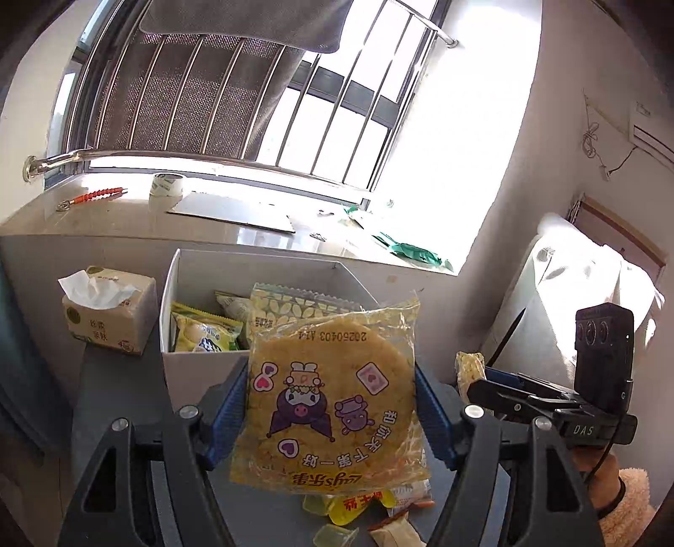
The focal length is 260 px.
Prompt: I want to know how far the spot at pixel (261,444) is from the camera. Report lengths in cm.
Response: Close to 8.5cm.

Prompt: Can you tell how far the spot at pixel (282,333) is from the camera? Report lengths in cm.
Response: Depth: 10.7cm.

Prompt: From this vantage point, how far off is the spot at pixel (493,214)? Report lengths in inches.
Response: About 25.5in from the camera.

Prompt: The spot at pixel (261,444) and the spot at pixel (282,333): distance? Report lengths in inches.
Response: I get 1.9in.

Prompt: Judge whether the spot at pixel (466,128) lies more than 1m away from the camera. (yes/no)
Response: no

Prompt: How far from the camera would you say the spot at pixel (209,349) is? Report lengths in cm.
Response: 27.4cm, roughly.

